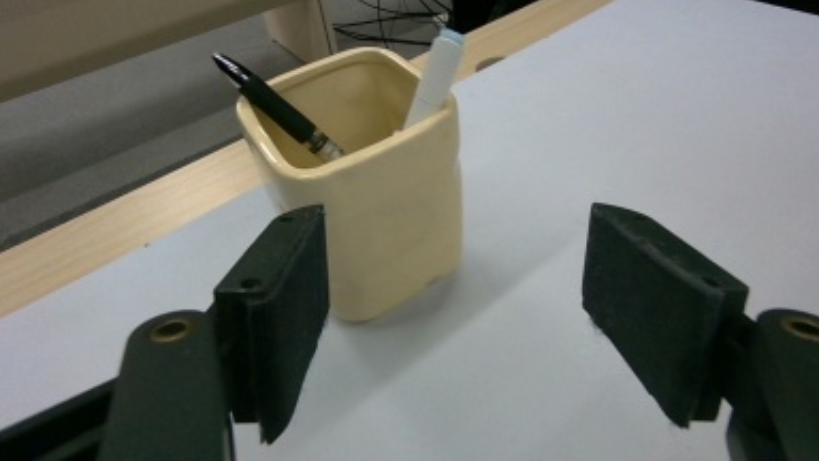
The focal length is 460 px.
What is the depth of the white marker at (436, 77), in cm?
17.5
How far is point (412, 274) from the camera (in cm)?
23.9
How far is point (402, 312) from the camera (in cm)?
25.8
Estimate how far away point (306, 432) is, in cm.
21.5
